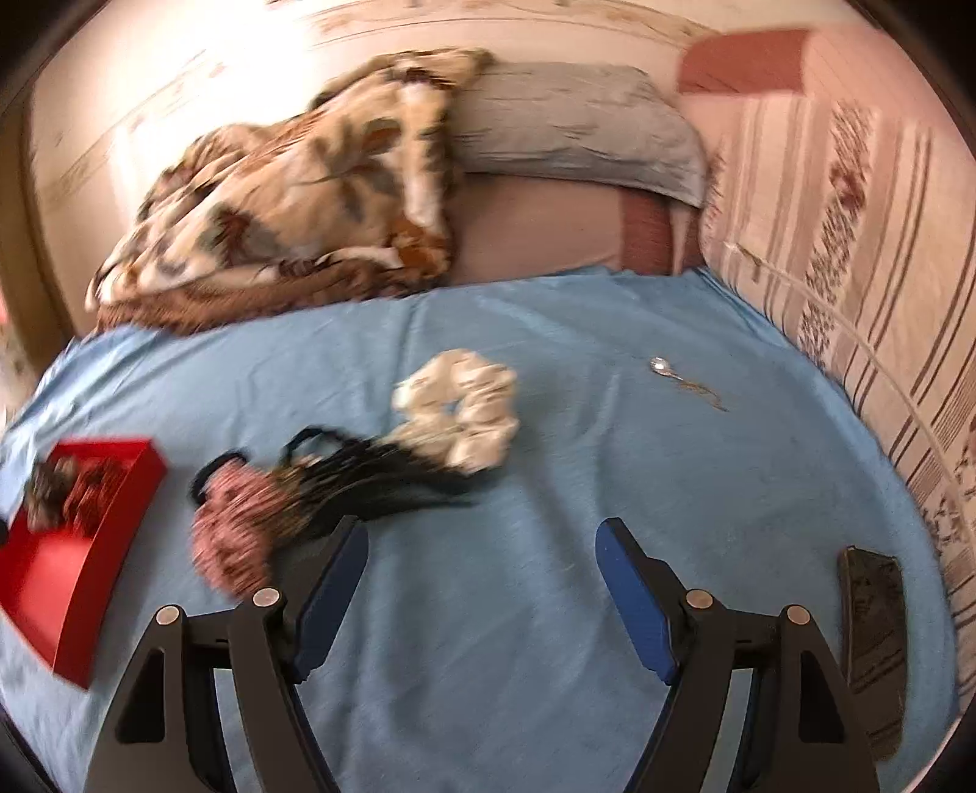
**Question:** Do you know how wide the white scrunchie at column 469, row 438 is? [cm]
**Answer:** 8.5 cm

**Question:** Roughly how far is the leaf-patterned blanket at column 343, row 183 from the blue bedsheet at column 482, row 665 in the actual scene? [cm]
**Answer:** 50.5 cm

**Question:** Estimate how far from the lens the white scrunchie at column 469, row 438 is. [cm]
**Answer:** 23.1 cm

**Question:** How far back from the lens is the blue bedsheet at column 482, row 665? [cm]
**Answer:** 15.8 cm

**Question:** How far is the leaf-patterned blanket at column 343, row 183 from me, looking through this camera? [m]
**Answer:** 0.379 m

